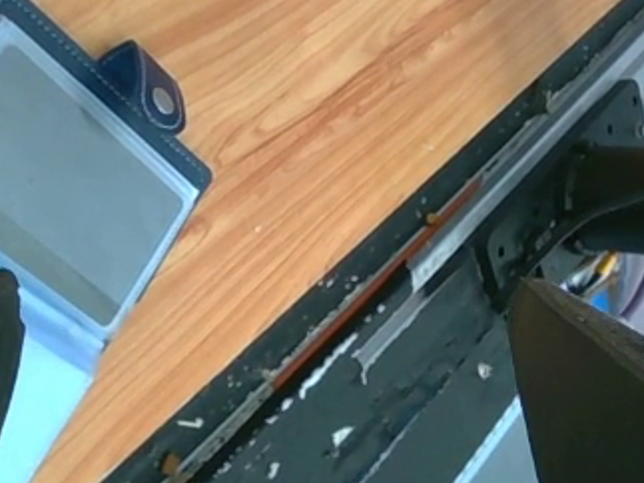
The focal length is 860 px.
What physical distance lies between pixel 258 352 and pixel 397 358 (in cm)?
9.0

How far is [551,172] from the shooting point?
507 mm

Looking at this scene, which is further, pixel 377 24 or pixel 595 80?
pixel 595 80

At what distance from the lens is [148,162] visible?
0.981 ft

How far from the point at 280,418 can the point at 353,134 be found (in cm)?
12.9

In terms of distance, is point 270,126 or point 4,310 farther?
point 270,126

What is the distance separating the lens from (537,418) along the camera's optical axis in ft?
0.451

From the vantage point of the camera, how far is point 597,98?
21.64 inches

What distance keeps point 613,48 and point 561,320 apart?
0.490 metres

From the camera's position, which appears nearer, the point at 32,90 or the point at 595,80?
the point at 32,90

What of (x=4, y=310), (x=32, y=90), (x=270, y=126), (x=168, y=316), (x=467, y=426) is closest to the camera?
(x=4, y=310)

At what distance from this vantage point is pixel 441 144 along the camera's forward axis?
1.442ft

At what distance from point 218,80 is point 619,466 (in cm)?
25.2

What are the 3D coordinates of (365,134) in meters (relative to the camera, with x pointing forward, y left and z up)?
(0.396, -0.019, 0.049)

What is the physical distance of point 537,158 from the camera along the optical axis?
0.501 meters

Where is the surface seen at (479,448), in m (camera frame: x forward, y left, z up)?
(0.481, -0.085, -0.112)

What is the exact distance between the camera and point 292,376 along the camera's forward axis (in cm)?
38.6

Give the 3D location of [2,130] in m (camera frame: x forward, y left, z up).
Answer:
(0.260, 0.099, 0.034)

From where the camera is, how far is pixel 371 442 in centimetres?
41.8

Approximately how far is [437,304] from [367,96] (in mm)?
118

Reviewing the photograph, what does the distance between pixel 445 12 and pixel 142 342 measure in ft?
0.753

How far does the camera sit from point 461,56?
17.50 inches

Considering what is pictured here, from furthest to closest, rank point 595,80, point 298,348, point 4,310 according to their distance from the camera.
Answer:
point 595,80 > point 298,348 > point 4,310
